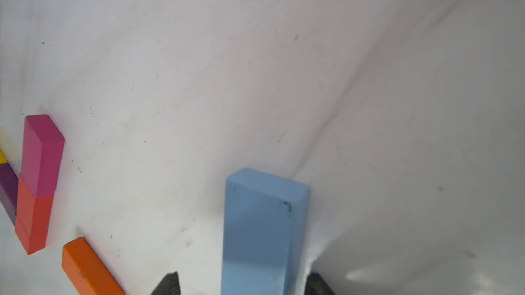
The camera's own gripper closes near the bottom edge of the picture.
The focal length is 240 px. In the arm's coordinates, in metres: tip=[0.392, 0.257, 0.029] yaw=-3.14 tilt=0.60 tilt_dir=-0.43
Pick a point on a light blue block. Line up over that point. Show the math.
Light blue block: at (261, 253)
Where the gripper would land: (241, 290)
Error right in the picture ≈ 0.009 m
Error up in the picture ≈ 0.019 m
Picture right, in the arm's axes = (cos(yaw), sin(yaw)) = (cos(-3.14), sin(-3.14)) = (-1.000, -0.002)
Picture up, in the arm's axes = (-sin(yaw), cos(yaw)) = (0.002, -1.000)
Move = error right × picture right + error up × picture up = 0.009 × (-1.000, -0.002) + 0.019 × (0.002, -1.000) = (-0.009, -0.019) m
New position = tip + move = (0.392, 0.257) + (-0.009, -0.019) = (0.383, 0.238) m
Distance to move = √((-0.009)² + (-0.019)²) = 0.021 m
Lined up to begin with (within 0.02 m)? 0.021 ≥ 0.02, so no
